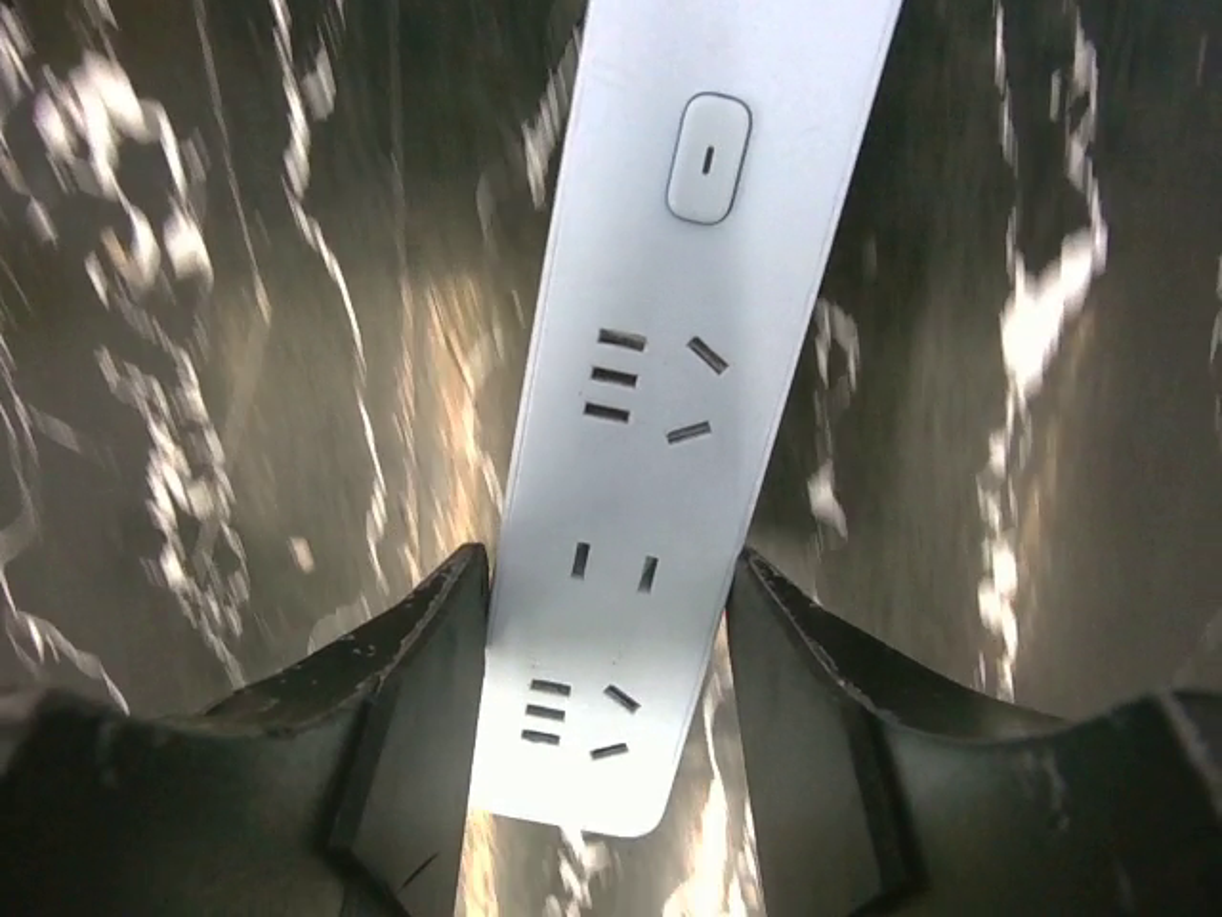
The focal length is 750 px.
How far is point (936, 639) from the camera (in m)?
0.17
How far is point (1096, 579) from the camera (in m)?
0.16
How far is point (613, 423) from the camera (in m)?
0.12
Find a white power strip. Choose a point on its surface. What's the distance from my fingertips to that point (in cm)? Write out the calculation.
Where the fingertips would meet: pixel (609, 564), depth ≈ 14.9 cm
White power strip: pixel (722, 109), depth ≈ 10.8 cm
Forward = object depth − fingertip depth = 10.8 − 14.9 = -4.1 cm
Right of the fingertips ≈ 1.7 cm
Down from the fingertips ≈ -7.1 cm
Straight-line distance = √(forward² + right² + down²) = √((-4.1)² + 1.7² + (-7.1)²) = 8.4 cm
